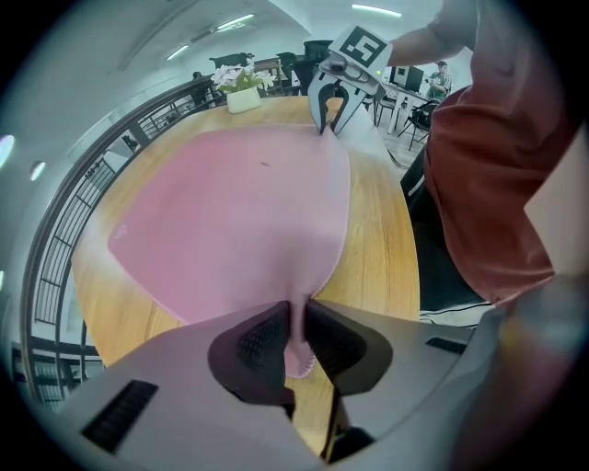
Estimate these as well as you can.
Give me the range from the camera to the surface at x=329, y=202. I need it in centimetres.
15.9 cm.

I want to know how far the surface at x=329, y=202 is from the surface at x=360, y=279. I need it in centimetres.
9.1 cm.

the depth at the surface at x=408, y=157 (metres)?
1.283 m.

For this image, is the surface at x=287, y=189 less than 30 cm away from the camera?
Yes.

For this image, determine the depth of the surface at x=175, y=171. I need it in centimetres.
22.2 cm.

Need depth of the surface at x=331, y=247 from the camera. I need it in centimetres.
13.9 cm.

